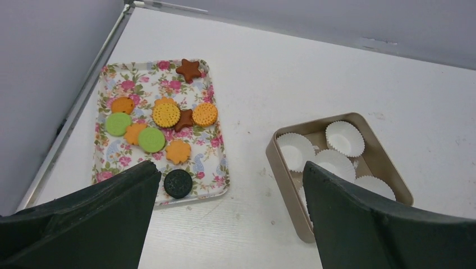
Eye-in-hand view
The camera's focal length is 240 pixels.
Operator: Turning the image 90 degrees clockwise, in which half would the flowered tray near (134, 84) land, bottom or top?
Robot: Top.
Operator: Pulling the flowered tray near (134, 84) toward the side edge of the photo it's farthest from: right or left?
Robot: Right.
